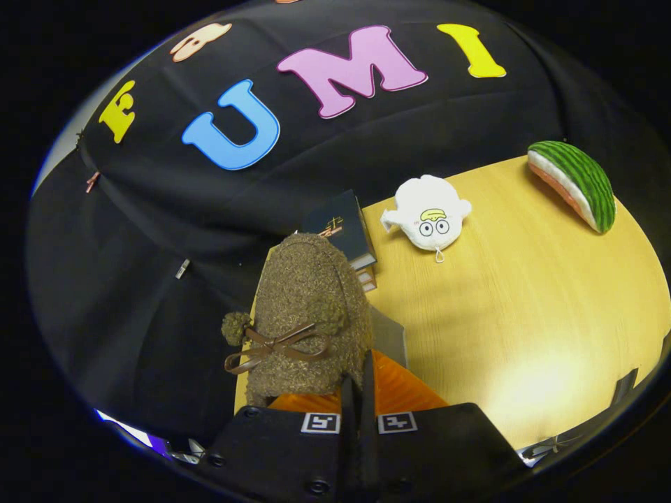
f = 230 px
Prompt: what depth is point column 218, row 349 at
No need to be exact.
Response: 34 inches

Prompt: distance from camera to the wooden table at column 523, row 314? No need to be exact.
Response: 11 inches

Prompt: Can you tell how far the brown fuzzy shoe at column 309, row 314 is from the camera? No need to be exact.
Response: 5 inches

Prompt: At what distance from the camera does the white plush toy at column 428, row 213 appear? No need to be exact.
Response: 16 inches

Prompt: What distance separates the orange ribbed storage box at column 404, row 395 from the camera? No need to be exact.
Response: 3 inches

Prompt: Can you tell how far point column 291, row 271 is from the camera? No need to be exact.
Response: 6 inches

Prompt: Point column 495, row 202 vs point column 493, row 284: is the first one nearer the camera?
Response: No

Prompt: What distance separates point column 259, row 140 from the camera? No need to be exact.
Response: 24 inches

